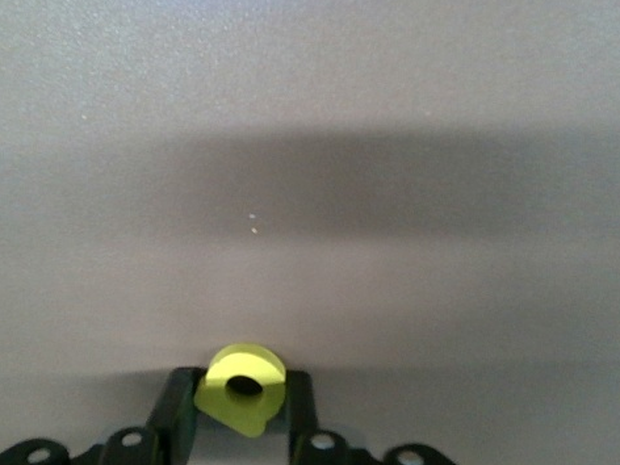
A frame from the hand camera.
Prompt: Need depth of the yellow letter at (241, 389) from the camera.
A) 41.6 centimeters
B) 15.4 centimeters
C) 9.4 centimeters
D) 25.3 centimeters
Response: B) 15.4 centimeters

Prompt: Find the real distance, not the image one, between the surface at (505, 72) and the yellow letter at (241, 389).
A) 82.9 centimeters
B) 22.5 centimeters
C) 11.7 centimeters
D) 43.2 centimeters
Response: C) 11.7 centimeters

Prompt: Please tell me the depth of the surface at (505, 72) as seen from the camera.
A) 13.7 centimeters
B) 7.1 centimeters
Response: A) 13.7 centimeters

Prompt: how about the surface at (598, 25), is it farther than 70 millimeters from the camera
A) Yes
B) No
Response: A) Yes

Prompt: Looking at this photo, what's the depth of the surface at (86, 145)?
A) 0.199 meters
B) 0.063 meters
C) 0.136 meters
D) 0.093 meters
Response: C) 0.136 meters

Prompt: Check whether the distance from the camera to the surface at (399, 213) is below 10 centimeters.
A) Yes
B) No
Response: B) No

